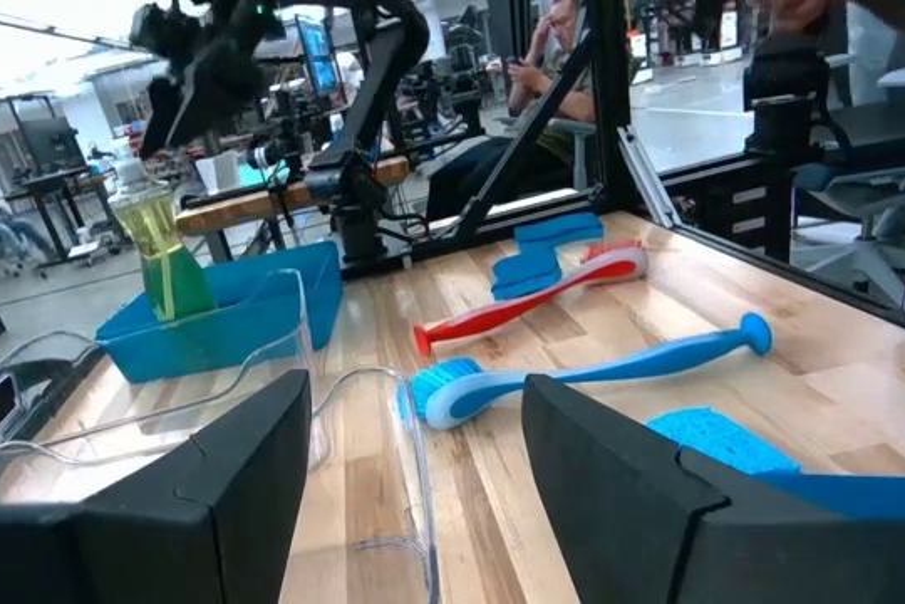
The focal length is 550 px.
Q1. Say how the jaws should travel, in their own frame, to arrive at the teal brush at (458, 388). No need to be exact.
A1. You'd move 2 inches to the right, 5 inches down and 10 inches forward.

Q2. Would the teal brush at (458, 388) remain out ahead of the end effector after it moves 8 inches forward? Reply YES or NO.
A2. YES

